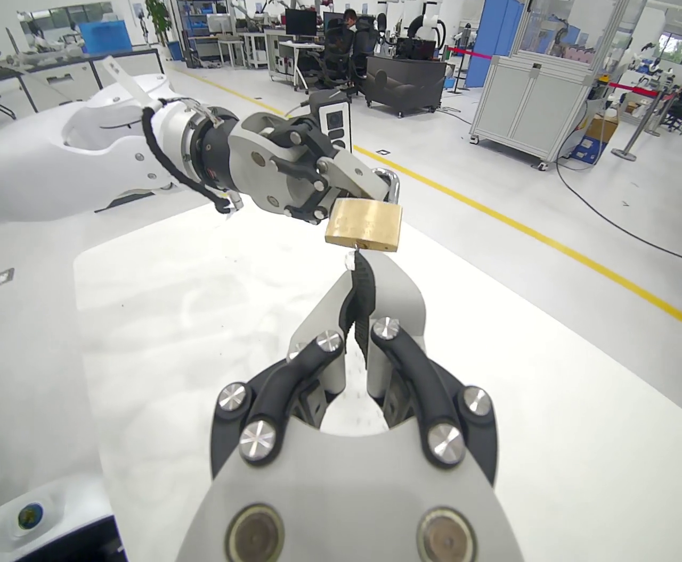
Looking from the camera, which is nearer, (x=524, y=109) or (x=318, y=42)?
(x=524, y=109)

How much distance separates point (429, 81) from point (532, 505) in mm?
4674

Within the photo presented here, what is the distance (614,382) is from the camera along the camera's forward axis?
13.01 inches

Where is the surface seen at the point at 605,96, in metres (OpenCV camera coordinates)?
(2.591, -1.733, 2.333)

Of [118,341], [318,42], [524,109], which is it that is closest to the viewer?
[118,341]

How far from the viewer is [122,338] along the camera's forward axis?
1.189 ft

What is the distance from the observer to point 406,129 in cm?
339.2

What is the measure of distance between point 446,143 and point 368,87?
1866 millimetres

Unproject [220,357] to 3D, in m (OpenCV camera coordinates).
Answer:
(-0.180, 0.128, 0.349)

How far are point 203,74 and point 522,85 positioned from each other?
5.87 meters

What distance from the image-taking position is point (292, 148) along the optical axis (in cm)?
17.6

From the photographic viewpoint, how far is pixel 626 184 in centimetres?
254.2

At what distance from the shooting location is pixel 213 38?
16.190 ft

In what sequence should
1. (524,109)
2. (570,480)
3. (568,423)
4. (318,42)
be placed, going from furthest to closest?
1. (318,42)
2. (524,109)
3. (568,423)
4. (570,480)

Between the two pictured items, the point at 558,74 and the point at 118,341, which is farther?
the point at 558,74

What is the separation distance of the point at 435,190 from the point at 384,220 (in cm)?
225.3

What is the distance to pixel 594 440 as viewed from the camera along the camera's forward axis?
0.28 m

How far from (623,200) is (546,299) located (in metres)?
1.95

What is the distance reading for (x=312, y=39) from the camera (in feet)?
14.42

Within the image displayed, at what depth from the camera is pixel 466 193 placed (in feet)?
7.15

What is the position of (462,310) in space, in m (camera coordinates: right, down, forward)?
(0.189, 0.071, 0.416)

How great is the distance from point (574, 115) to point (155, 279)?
11.091ft

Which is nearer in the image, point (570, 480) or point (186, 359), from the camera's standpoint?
point (570, 480)
